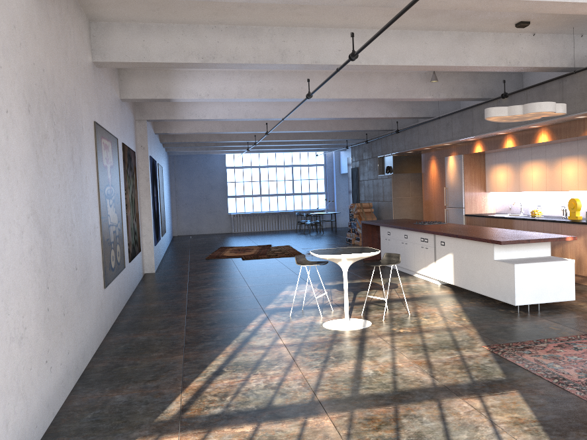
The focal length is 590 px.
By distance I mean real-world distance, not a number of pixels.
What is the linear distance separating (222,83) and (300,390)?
711cm

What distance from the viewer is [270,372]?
561 cm

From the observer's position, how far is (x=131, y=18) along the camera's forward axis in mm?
7543

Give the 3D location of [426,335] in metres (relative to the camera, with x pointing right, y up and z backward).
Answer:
(1.53, -1.34, -6.66)

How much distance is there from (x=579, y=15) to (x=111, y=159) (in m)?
6.95

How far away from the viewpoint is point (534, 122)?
31.7 ft

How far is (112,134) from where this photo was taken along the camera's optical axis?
29.7ft

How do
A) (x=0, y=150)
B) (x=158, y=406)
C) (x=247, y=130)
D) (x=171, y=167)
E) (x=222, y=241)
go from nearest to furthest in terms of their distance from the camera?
1. (x=0, y=150)
2. (x=158, y=406)
3. (x=247, y=130)
4. (x=222, y=241)
5. (x=171, y=167)

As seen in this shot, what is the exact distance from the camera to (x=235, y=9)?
7.25 m

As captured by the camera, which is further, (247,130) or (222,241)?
(222,241)

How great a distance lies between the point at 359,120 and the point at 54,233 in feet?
42.8

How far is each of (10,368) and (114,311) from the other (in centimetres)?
478

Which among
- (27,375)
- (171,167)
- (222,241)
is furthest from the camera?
(171,167)

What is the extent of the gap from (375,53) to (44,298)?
5578mm

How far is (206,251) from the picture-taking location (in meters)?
18.4

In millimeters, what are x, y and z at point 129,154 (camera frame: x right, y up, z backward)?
(-3150, 1260, -11534)

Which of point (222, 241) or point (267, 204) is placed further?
point (267, 204)

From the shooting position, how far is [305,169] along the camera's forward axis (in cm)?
2746

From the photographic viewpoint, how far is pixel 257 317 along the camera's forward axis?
817 centimetres

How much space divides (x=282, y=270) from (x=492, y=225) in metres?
4.66

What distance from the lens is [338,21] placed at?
25.7 ft

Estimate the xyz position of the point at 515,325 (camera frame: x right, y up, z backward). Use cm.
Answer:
(267, -128, -689)

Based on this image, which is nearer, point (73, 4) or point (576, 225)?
point (73, 4)
